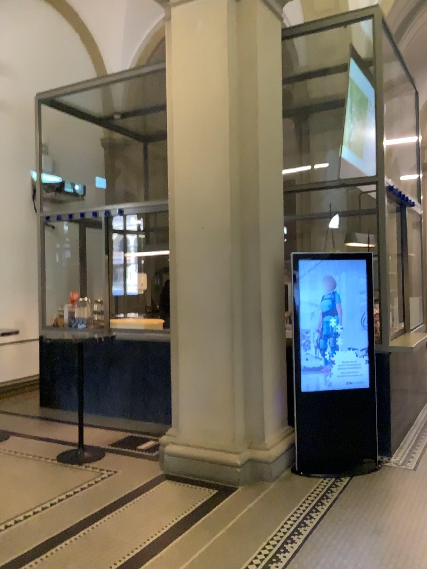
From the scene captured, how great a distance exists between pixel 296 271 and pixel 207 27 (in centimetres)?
216

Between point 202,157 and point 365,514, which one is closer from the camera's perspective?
point 365,514

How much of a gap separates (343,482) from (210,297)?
178 cm

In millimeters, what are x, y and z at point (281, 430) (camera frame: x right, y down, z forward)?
(599, 1289, 4687)

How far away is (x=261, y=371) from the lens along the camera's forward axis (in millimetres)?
4392

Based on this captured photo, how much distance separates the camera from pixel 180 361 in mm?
4527

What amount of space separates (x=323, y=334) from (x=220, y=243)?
1188 mm

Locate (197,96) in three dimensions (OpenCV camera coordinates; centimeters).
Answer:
(-13, -159, 440)

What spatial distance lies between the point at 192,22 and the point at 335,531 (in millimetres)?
4021

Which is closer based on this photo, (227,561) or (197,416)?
(227,561)

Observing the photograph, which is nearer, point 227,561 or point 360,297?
point 227,561

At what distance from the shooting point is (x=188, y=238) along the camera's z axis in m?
4.44

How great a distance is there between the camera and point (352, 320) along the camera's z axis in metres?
4.59

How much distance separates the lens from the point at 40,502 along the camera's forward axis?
3824 millimetres

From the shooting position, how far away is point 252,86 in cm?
432

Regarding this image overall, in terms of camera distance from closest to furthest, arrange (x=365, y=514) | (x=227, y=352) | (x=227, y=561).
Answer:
(x=227, y=561)
(x=365, y=514)
(x=227, y=352)

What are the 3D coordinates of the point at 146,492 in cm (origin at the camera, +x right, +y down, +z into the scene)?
(-51, 156, 400)

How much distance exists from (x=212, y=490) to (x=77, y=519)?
1025 millimetres

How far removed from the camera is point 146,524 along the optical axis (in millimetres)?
3494

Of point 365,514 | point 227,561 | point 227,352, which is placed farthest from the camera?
point 227,352

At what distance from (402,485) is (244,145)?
9.62ft

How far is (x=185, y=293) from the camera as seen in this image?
447 centimetres

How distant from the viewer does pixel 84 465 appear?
4534 millimetres
